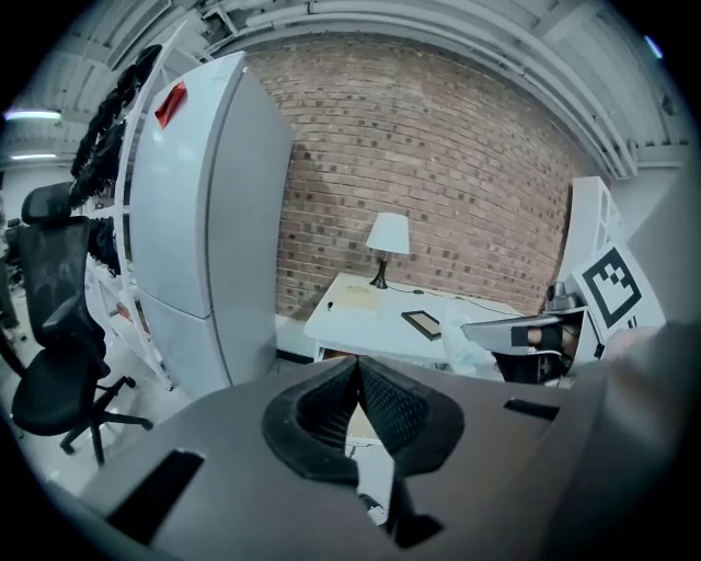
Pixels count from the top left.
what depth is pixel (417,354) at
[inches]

15.6 inches

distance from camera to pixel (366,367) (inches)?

3.6 inches

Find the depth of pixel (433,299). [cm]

80.5 centimeters

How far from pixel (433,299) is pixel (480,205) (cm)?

66.4 centimeters

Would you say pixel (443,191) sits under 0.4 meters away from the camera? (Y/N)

N

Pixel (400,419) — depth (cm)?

6.5 centimeters

